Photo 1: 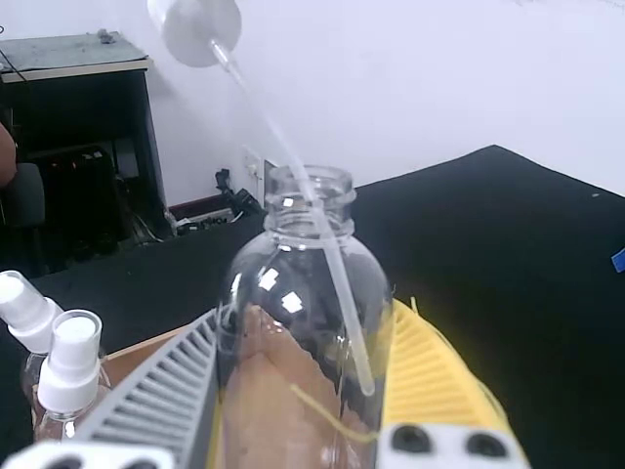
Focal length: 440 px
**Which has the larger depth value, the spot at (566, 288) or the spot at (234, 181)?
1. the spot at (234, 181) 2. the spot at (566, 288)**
1

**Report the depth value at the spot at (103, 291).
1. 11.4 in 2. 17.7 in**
2

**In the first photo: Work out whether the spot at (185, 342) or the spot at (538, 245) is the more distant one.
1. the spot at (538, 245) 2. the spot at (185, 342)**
1

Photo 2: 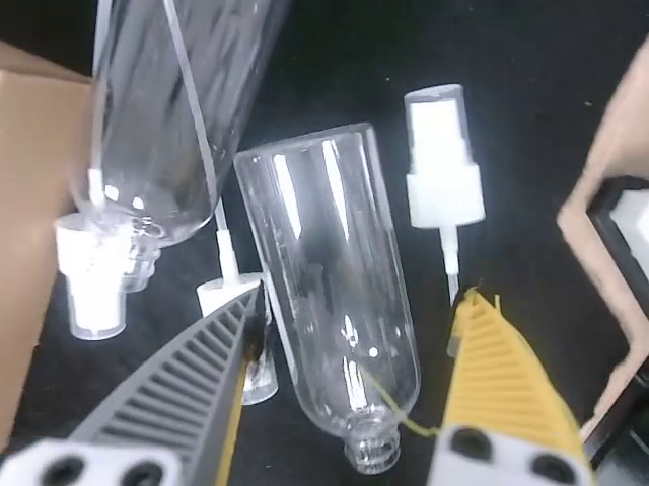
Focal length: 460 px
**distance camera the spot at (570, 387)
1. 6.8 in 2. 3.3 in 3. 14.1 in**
1

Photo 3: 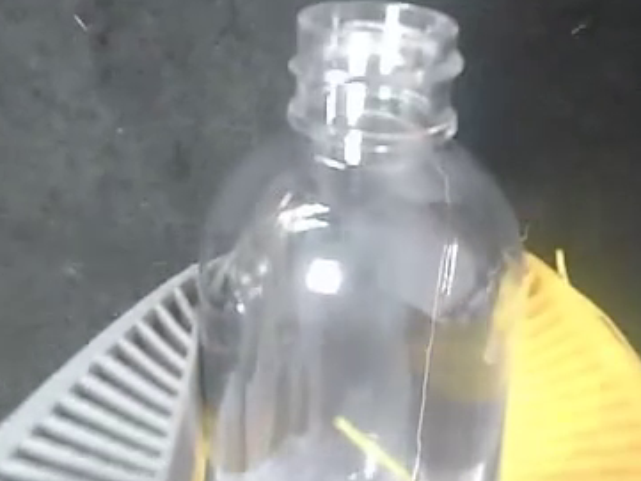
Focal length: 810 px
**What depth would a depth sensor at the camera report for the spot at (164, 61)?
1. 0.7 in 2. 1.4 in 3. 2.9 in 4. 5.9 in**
4

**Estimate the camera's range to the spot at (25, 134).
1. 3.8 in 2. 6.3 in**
2

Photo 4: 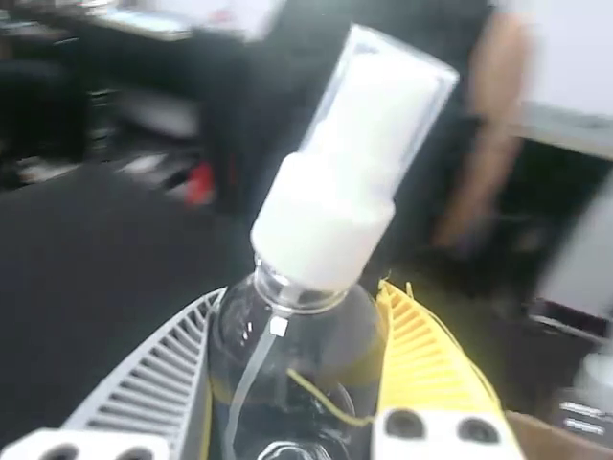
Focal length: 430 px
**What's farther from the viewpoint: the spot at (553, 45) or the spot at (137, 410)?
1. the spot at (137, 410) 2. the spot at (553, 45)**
2

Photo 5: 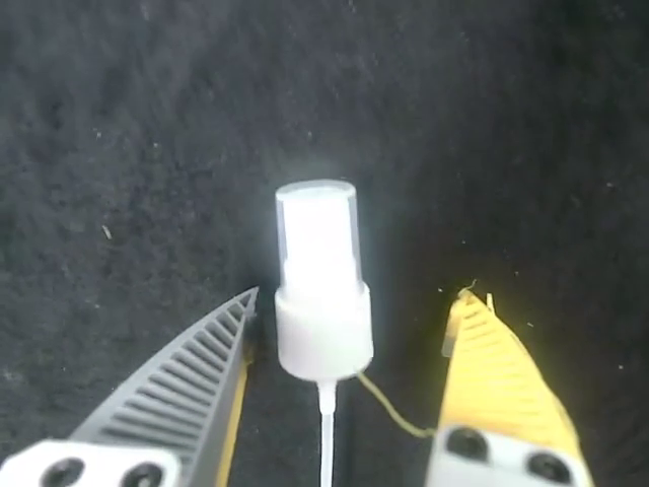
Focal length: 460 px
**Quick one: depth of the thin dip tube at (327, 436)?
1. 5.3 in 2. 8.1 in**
1

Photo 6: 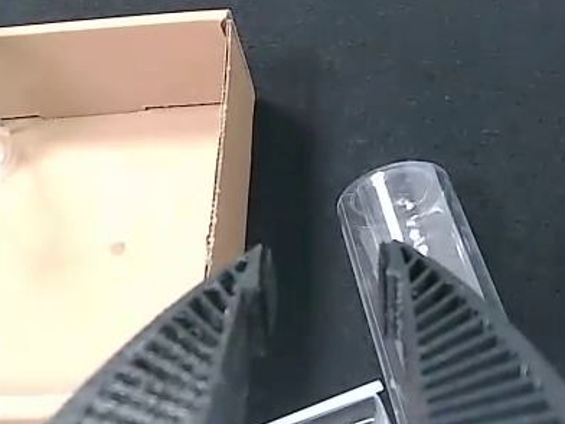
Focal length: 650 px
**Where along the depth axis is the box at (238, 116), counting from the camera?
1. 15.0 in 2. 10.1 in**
2

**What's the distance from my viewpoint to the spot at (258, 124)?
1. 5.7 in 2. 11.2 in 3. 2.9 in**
2

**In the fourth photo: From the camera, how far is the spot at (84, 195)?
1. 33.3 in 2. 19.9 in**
2

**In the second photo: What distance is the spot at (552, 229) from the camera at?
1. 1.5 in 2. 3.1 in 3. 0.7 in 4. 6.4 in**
4

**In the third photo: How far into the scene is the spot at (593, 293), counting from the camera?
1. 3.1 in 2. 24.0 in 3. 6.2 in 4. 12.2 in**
3

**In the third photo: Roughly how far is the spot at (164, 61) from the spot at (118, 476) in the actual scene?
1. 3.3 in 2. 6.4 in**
1

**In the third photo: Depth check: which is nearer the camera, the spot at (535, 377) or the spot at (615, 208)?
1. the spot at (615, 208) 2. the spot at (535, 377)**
2

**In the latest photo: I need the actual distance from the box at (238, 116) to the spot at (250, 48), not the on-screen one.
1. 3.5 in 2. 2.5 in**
2

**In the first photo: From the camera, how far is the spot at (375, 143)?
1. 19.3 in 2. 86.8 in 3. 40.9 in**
3

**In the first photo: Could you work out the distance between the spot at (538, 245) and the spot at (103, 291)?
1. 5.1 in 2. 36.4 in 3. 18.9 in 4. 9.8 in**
3

